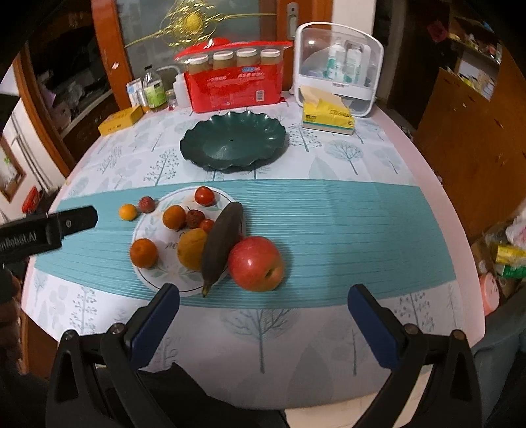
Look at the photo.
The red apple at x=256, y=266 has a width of 2.6 inches.
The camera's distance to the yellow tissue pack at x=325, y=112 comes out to 16.9 inches.
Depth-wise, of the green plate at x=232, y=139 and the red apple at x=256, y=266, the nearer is the red apple.
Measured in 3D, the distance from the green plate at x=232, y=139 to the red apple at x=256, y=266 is 13.5 inches.
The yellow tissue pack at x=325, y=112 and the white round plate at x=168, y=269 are 19.2 inches apart.
